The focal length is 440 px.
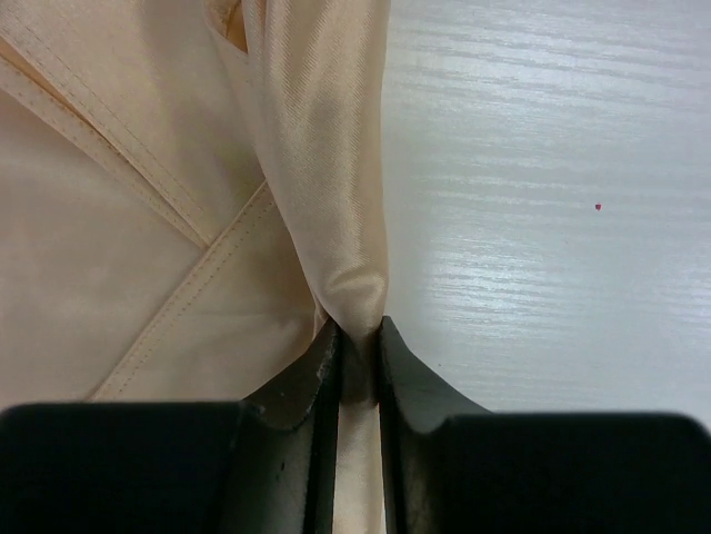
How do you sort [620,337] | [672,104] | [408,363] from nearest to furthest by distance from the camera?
[408,363], [672,104], [620,337]

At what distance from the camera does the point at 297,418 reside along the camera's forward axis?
0.069 metres

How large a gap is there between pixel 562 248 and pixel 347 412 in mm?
92

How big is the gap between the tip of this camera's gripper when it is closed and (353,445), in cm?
4.4

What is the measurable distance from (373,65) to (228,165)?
58 mm

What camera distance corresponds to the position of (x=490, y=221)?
5.80 inches

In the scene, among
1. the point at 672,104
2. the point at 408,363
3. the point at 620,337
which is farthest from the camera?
the point at 620,337

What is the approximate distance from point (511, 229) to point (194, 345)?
0.124 m

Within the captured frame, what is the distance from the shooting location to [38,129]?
0.143m

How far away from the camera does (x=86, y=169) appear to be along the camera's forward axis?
0.148m

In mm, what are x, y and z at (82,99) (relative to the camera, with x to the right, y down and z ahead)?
(-90, -55, 139)

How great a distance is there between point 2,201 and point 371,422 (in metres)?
0.149

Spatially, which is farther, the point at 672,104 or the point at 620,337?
the point at 620,337

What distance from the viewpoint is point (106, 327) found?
0.164 meters

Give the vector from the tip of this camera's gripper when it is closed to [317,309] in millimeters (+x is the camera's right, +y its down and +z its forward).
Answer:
(-14, -4, 5)

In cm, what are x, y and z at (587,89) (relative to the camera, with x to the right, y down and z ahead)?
(7.0, -5.5, 13.3)

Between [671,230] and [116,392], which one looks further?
[116,392]

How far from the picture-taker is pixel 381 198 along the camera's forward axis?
14.4 centimetres

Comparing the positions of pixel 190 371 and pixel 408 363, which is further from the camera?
pixel 190 371

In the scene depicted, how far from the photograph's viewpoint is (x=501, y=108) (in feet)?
0.446

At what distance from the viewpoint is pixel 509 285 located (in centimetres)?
15.4

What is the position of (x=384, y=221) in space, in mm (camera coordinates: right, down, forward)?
(8, -16, 146)

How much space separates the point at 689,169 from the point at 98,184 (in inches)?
7.78

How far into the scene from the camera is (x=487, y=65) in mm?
132

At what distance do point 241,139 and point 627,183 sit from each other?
0.128 m

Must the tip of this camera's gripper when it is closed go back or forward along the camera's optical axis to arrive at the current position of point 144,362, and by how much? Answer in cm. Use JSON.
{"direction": "forward", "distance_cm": 1.9}

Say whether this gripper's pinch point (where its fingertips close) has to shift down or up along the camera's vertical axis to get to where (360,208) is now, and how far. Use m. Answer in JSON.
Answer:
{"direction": "up", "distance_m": 0.037}
